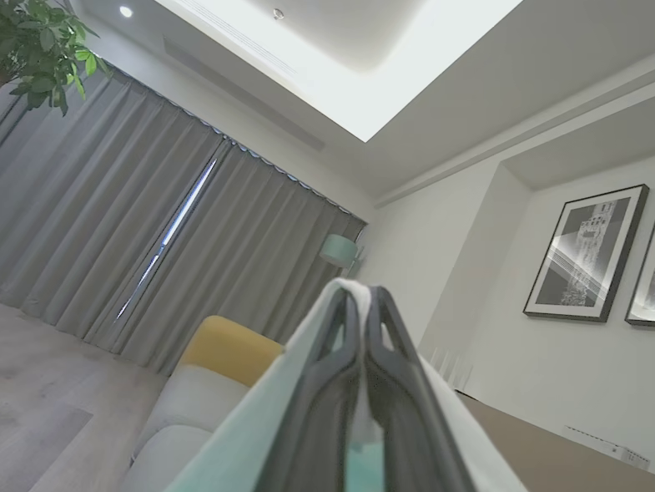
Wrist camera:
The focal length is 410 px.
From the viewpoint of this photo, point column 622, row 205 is 1.62 metres away.
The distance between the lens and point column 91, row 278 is 3.31 metres.
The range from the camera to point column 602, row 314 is 1.43 metres.
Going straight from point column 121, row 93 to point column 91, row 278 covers 1.55 metres.
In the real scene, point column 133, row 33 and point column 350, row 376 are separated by 4.20 metres, point to point.
